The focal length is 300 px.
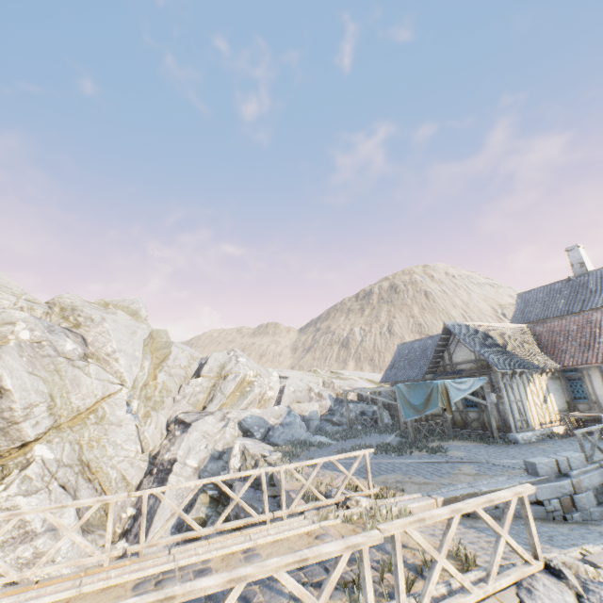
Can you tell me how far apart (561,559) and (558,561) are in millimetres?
145

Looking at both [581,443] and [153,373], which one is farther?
[153,373]

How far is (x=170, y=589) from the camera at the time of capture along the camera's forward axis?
2785 mm

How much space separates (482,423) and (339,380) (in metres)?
24.6

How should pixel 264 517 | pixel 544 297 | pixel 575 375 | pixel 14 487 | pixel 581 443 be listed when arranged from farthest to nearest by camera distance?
1. pixel 544 297
2. pixel 575 375
3. pixel 14 487
4. pixel 581 443
5. pixel 264 517

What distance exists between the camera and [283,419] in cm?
2147

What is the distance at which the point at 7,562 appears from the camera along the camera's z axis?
1221 cm

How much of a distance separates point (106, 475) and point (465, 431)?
1984cm

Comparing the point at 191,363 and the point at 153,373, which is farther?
the point at 191,363

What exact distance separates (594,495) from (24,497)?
71.6ft

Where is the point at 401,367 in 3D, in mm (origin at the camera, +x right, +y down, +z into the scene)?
(7655, 5067, 23000)

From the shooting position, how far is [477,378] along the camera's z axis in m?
15.4

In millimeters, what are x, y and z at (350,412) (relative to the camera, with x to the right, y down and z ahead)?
(4079, 9306, 25344)

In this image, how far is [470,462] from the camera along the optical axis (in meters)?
11.7

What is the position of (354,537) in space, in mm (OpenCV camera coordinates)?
(629, 2787, 3561)

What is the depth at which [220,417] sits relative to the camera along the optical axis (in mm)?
20500

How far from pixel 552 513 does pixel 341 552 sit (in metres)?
8.89

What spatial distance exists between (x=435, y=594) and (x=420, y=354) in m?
19.3

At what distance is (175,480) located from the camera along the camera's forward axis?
1652 cm

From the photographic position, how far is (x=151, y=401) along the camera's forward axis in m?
21.1

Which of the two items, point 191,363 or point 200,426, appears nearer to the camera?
point 200,426

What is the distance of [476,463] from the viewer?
11.5 metres

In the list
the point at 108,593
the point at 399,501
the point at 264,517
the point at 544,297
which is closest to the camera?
the point at 108,593
